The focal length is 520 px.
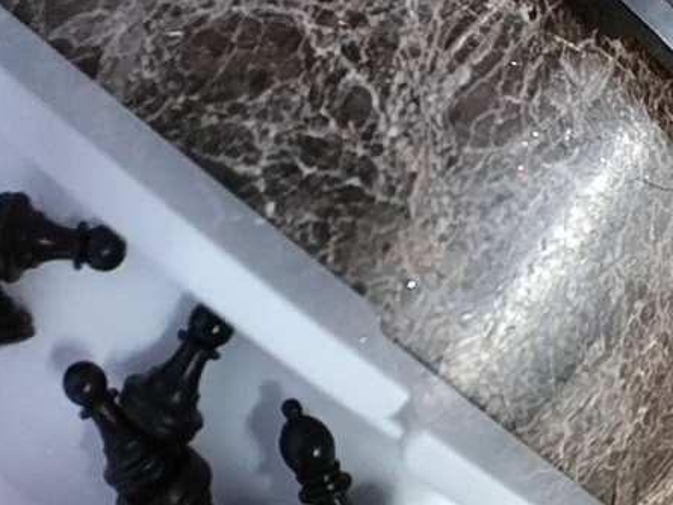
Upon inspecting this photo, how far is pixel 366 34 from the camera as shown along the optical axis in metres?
0.088

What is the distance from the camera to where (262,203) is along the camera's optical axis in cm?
9.2

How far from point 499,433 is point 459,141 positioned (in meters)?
0.058

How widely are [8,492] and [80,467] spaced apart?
0.021 meters

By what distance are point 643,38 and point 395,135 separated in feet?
0.169

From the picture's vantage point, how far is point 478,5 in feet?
0.288

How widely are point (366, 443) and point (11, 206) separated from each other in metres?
0.078

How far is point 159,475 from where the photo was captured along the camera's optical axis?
8.1cm

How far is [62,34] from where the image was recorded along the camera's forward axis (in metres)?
0.084

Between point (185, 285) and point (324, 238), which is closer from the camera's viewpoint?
point (185, 285)

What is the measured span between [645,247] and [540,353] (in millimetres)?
32

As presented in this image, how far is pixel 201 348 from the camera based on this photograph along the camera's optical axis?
8.4 cm

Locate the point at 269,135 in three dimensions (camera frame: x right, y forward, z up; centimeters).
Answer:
(-1.2, 9.0, 2.1)

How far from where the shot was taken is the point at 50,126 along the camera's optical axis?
0.156 feet

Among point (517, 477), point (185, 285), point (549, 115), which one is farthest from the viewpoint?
point (549, 115)

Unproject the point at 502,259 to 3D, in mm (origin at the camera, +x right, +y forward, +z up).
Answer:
(32, 96, -1)

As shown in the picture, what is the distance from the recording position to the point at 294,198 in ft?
0.302

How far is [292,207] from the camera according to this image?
9.2 cm

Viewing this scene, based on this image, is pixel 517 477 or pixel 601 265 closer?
pixel 517 477

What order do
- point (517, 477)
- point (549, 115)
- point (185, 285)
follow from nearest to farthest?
point (185, 285) < point (517, 477) < point (549, 115)

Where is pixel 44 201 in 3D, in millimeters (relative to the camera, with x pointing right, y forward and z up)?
(-53, 84, 9)

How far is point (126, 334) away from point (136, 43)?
0.054 m
